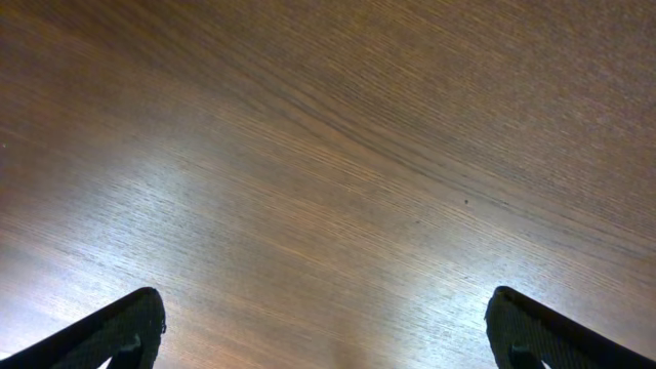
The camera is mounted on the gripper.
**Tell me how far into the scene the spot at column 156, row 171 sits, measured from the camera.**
Estimated at 26.4 centimetres.

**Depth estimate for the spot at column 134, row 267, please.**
Somewhere near 30.3 centimetres.

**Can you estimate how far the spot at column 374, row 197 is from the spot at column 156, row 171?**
Roughly 17.4 centimetres.

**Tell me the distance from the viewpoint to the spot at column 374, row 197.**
The camera is 25.4 centimetres from the spot at column 374, row 197.

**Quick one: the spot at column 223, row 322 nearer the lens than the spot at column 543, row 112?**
No

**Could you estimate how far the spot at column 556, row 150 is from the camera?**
That's 22.8 centimetres.

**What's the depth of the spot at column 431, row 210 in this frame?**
Roughly 25.4 centimetres from the viewpoint.

